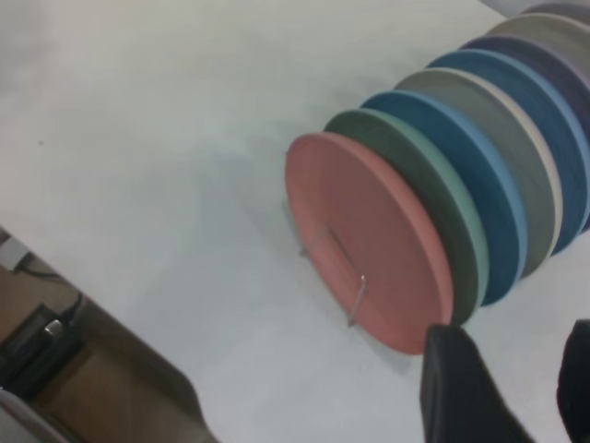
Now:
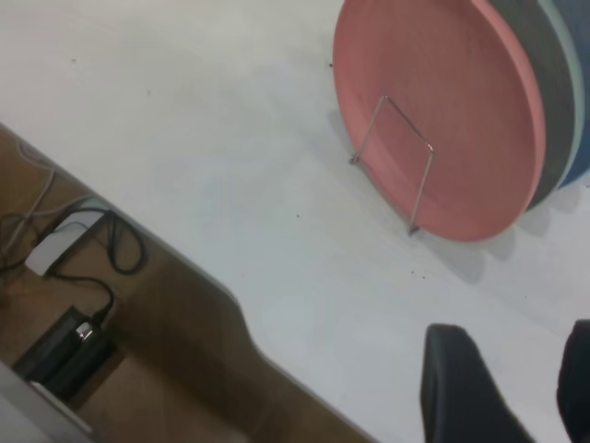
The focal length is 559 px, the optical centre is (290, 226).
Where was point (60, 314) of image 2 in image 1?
[29, 309]
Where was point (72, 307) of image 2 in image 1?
[41, 305]
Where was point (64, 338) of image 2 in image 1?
[34, 335]
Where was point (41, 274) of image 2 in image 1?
[10, 269]
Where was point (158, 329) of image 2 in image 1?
hidden
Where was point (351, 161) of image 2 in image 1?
[300, 253]
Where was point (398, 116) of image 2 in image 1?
[341, 232]
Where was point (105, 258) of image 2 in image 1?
hidden
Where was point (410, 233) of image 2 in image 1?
[350, 325]
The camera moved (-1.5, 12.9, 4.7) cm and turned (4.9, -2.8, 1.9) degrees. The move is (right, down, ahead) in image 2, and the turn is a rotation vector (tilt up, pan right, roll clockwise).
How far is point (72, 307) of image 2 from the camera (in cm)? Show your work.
In image 1: (41, 305)
Lens distortion: small
Corrected for the turn = (41, 305) rotated by (-4.9, 2.8, -1.9) degrees = (73, 360)
Parallax in y = 360 − 307 = 53 px
Pixels from centre = 360 − 226 = 134 px
Depth = (focal length × move down − pixels from centre × move ahead) / parallax = (559 × 12.9 − 134 × 4.7) / 53 = (7211.1 − 629.8) / 53 = 6581.3 / 53 = 124.2 cm
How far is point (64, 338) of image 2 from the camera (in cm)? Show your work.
In image 1: (34, 335)
Lens distortion: small
Corrected for the turn = (34, 335) rotated by (-4.9, 2.8, -1.9) degrees = (66, 391)
Parallax in y = 391 − 338 = 53 px
Pixels from centre = 391 − 226 = 165 px
Depth = (focal length × move down − pixels from centre × move ahead) / parallax = (559 × 12.9 − 165 × 4.7) / 53 = (7211.1 − 775.5) / 53 = 6435.6 / 53 = 121.4 cm
